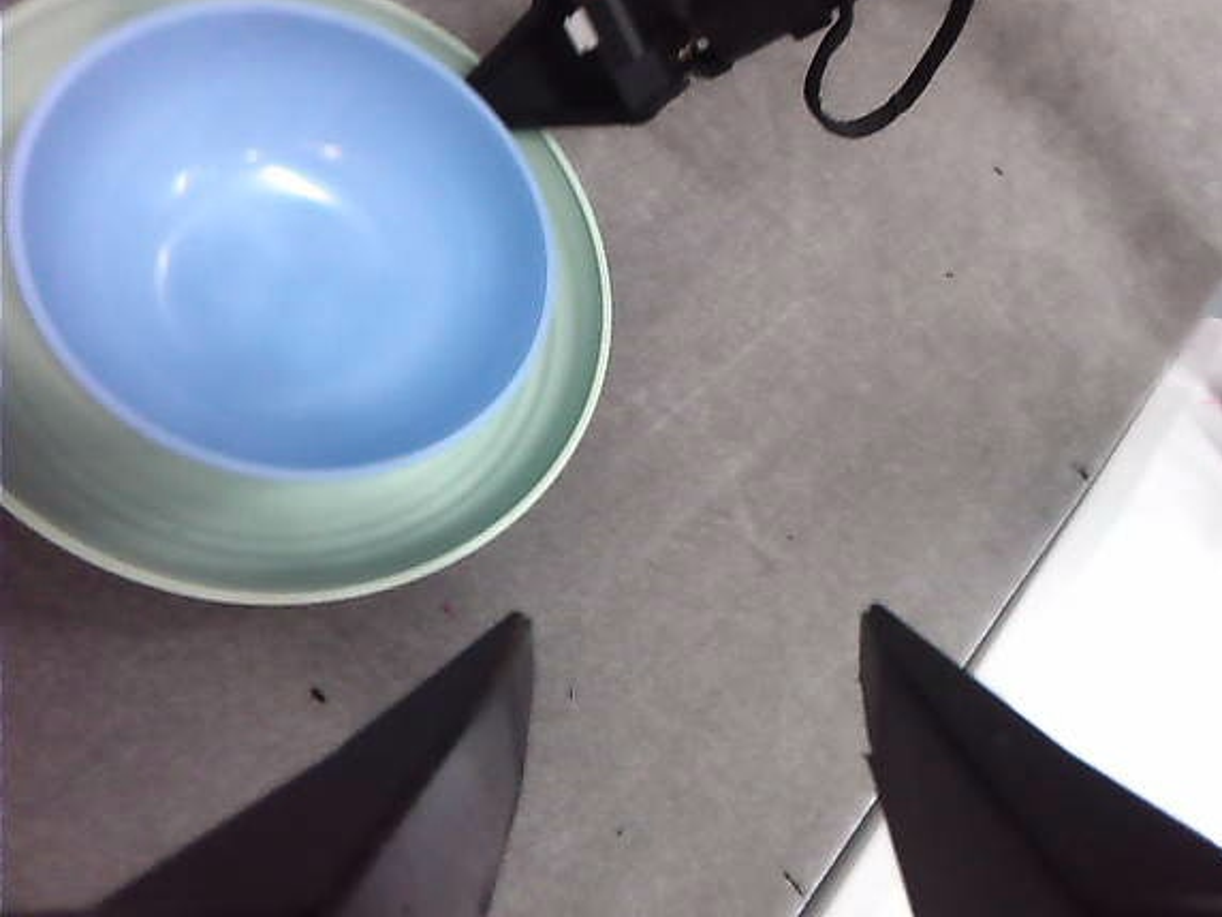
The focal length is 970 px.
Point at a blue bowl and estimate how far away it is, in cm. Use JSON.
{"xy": [278, 231], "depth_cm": 29.5}
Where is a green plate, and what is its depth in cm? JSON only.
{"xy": [174, 522], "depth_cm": 25.6}
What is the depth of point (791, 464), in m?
0.376
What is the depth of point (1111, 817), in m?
0.075
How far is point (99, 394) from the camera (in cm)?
24.7
